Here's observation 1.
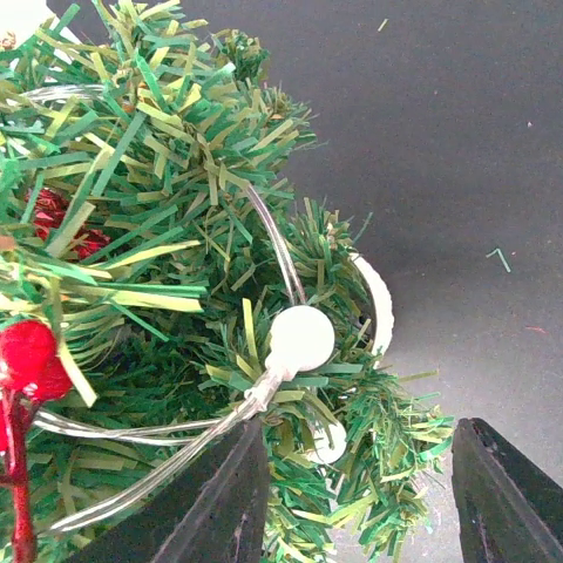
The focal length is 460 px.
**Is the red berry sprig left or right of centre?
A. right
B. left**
B.

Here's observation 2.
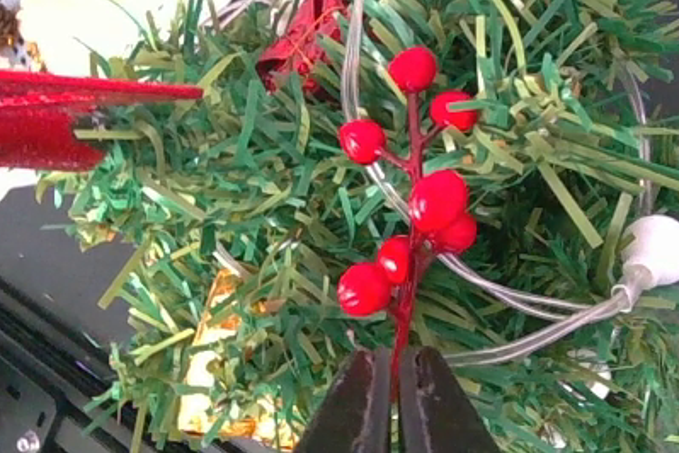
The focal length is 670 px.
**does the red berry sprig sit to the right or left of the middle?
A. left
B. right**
B.

